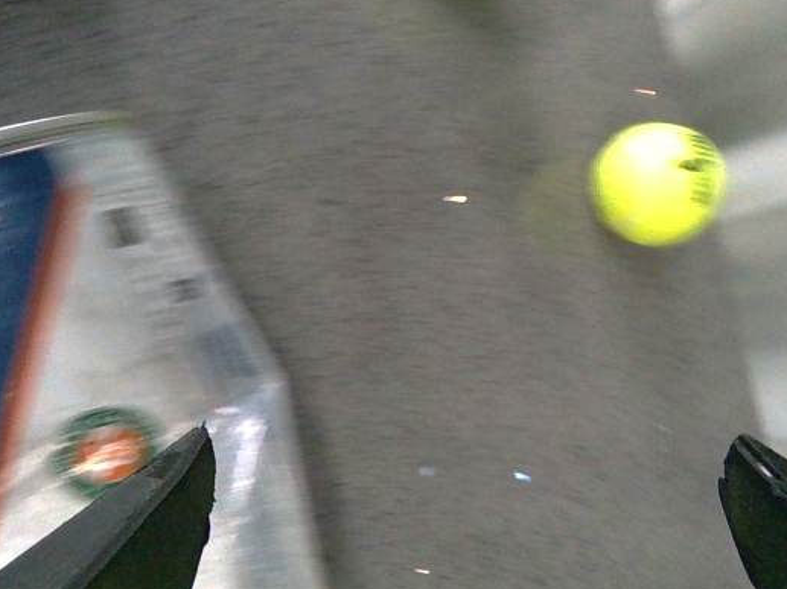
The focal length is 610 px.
(1) Is the tennis can at [89, 353] within a radius of 10 centimeters around the gripper fingertips?
Solution: No.
